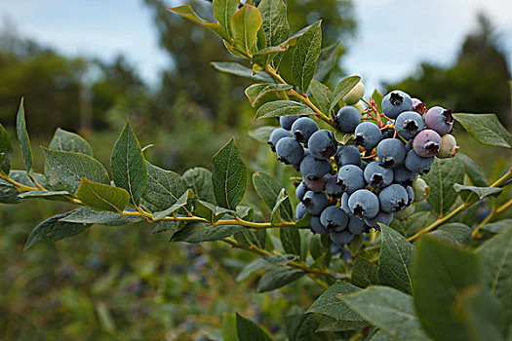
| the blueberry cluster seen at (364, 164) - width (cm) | 9 |
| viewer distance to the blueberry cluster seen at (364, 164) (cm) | 27 |
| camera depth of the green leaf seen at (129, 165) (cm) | 26 |
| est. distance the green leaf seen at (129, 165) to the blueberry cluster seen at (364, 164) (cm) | 12 |
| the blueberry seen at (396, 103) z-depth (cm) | 26 |
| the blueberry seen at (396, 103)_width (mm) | 15 |
